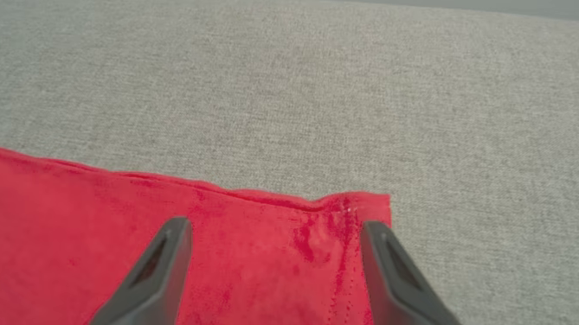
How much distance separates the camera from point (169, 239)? 9.6 centimeters.
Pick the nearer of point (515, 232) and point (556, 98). Point (515, 232).
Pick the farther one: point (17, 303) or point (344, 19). Point (344, 19).
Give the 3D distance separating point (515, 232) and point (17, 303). 18.2 centimeters.
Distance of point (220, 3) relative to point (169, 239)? 24.4 centimeters.
